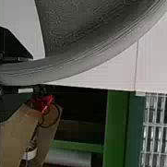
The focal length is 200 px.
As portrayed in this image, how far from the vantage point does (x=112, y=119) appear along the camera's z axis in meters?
0.53

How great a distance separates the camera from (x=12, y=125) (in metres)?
0.81

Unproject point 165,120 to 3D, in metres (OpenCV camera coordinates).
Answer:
(0.455, 0.206, 1.058)

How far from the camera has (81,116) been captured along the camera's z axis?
1337 millimetres

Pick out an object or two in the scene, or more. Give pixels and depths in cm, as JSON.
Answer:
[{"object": "grey wheel", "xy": [124, 35], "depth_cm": 11.1}]

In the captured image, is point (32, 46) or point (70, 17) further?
point (32, 46)

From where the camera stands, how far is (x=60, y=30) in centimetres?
14.1

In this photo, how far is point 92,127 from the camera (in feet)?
4.34

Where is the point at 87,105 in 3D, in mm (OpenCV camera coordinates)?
(29, 144, 1322)

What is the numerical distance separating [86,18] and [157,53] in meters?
0.28

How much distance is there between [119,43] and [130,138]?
33.9 centimetres

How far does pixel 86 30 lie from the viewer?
0.447ft

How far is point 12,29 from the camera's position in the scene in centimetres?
43.9

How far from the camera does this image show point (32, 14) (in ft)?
1.40

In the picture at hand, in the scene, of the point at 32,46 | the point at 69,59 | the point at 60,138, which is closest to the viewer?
the point at 69,59

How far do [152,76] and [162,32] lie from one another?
0.287 feet

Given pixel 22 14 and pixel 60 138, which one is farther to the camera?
pixel 60 138

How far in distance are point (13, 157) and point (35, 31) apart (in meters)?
0.57
